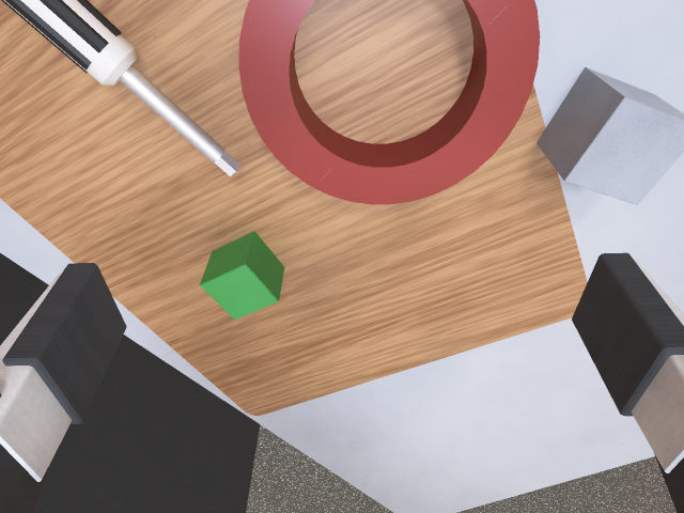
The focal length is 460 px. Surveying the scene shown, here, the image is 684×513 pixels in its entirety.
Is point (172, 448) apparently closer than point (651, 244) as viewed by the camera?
No

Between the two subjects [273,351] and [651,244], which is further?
[273,351]

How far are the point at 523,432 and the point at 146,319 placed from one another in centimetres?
30.3

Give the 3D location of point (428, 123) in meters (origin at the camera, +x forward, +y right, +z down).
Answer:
(0.215, 0.040, -0.062)

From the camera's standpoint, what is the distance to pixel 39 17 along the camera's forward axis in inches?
6.67

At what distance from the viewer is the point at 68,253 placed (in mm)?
265

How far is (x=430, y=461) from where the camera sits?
0.408 m

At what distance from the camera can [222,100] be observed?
0.209 metres

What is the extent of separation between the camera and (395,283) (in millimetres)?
277

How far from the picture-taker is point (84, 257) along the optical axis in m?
0.266

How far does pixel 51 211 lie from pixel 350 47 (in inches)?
7.02

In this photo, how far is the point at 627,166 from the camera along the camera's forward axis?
0.614 feet

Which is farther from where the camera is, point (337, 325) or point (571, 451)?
point (571, 451)

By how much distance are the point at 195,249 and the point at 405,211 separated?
0.120m

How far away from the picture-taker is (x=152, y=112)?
21.3 cm

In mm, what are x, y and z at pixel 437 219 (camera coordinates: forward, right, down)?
(248, 51, -20)

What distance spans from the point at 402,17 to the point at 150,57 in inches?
4.23

